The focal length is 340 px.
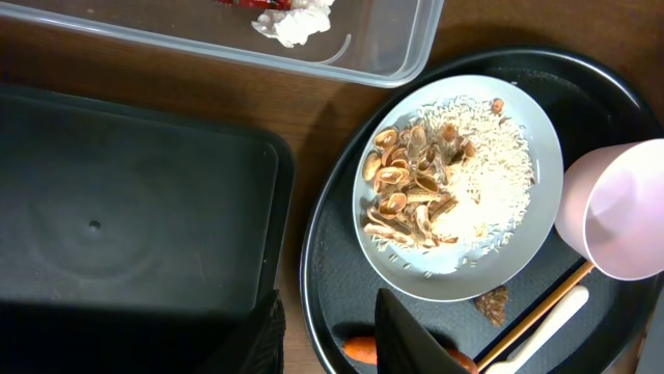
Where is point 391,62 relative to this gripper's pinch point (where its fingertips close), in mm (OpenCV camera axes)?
(32, -100, 84)

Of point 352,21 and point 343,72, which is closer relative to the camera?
point 343,72

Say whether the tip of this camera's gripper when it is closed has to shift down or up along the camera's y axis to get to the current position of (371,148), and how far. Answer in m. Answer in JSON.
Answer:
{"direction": "up", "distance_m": 0.064}

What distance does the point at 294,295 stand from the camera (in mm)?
285

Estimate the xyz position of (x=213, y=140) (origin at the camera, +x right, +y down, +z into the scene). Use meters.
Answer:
(-0.089, -0.035, 0.250)

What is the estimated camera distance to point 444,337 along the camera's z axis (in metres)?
0.319

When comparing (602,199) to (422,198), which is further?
(602,199)

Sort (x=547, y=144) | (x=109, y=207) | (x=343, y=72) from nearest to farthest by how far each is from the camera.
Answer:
(x=343, y=72) < (x=109, y=207) < (x=547, y=144)

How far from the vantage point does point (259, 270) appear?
274 mm

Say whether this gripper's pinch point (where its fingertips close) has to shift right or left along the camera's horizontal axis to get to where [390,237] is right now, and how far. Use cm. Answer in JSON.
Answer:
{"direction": "right", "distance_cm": 4.8}

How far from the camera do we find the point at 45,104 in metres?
0.228

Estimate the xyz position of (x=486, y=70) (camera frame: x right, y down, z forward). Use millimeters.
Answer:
(125, -96, 273)

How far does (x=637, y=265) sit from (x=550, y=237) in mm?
67

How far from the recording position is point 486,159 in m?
0.270

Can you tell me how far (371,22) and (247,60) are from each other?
0.429 ft

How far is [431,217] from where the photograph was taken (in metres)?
0.274

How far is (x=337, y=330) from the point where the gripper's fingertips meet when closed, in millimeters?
222

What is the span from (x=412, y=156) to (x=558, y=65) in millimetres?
147

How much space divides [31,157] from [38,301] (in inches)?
4.26

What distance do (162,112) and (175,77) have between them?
1.07 inches

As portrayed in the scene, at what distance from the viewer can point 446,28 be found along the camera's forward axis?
0.878 ft

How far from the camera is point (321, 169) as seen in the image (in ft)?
0.888

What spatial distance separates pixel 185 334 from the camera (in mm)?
272

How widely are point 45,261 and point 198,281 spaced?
109 mm

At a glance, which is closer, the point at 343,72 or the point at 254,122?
the point at 343,72

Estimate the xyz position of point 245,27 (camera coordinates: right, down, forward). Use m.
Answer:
(-0.063, -0.116, 0.241)

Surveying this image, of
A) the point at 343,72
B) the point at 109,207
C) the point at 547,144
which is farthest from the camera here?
the point at 547,144
